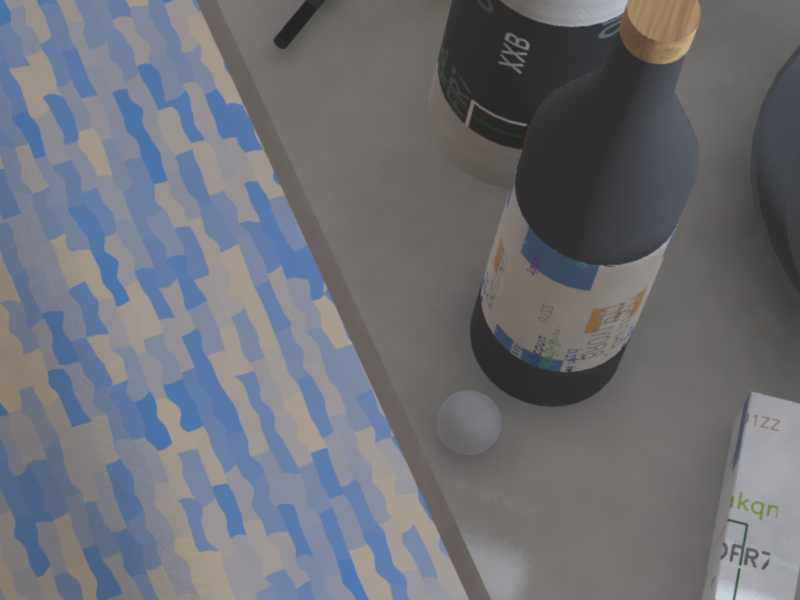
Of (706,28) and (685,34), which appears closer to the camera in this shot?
(685,34)

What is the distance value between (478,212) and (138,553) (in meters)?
0.80

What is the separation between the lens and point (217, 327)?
7.678ft

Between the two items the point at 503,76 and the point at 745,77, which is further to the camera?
the point at 745,77

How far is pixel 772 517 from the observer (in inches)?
55.84

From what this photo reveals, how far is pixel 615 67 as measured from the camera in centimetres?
125.3

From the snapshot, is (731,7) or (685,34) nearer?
(685,34)

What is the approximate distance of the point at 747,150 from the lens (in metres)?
1.55

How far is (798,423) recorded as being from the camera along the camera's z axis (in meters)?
1.44

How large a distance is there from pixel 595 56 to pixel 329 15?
19.1cm

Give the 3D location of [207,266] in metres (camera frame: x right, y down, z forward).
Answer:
(-0.149, -0.026, 2.363)

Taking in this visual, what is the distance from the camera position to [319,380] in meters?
2.33

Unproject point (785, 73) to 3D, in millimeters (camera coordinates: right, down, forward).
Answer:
(192, -113, 1523)

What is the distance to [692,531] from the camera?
1.46 metres

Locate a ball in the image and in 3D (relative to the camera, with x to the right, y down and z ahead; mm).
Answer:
[469,422], at (33, 58, 1434)

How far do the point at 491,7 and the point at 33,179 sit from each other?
3.386 feet

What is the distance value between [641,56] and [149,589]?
1091 millimetres

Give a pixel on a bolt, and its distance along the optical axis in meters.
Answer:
(297, 23), 1.544 meters

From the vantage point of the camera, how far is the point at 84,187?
2381mm
